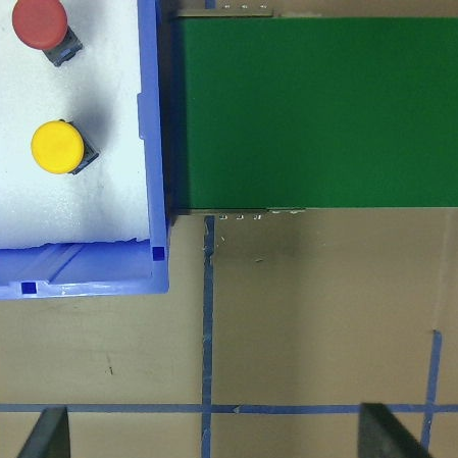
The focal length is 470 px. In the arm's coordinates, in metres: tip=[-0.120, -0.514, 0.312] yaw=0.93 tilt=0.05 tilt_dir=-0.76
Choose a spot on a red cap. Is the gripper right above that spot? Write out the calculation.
Red cap: pixel (40, 20)
Where the gripper would land: (189, 252)
Offset right in the picture ≈ -0.103 m
Offset up in the picture ≈ 0.187 m
Picture right, in the arm's axes = (cos(yaw), sin(yaw)) = (cos(0.93), sin(0.93)) = (0.598, 0.802)
Picture up, in the arm's axes = (-sin(yaw), cos(yaw)) = (-0.802, 0.598)
Move = offset right × picture right + offset up × picture up = -0.103 × (0.598, 0.802) + 0.187 × (-0.802, 0.598) = (-0.212, 0.029) m
New position = tip + move = (-0.120, -0.514) + (-0.212, 0.029) = (-0.332, -0.485) m
Length of the move = √((-0.212)² + 0.029²) = 0.214 m
Lined up (within 0.02 m)? 0.214 ≥ 0.02, so no
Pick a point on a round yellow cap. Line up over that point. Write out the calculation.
Round yellow cap: pixel (58, 145)
Where the gripper would land: (189, 252)
Offset right in the picture ≈ -0.096 m
Offset up in the picture ≈ 0.102 m
Picture right, in the arm's axes = (cos(yaw), sin(yaw)) = (cos(0.93), sin(0.93)) = (0.598, 0.802)
Picture up, in the arm's axes = (-sin(yaw), cos(yaw)) = (-0.802, 0.598)
Move = offset right × picture right + offset up × picture up = -0.096 × (0.598, 0.802) + 0.102 × (-0.802, 0.598) = (-0.139, -0.016) m
New position = tip + move = (-0.120, -0.514) + (-0.139, -0.016) = (-0.259, -0.530) m
Length of the move = √((-0.139)² + (-0.016)²) = 0.140 m
Already lined up (within 0.02 m)? 0.140 ≥ 0.02, so no
